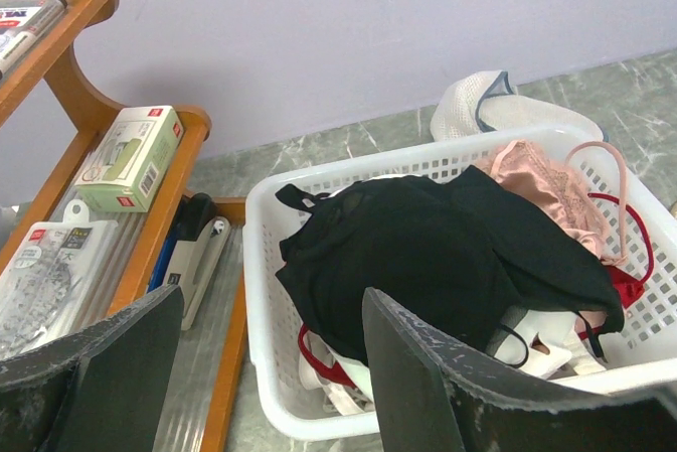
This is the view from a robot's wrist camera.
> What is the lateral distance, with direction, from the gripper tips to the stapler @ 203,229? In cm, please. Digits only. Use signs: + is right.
-9.5
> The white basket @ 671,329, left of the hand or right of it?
right
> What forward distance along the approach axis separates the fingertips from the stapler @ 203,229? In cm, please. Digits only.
24.6
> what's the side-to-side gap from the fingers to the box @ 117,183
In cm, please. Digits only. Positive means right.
-13.9
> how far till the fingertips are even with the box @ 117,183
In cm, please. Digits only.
18.4
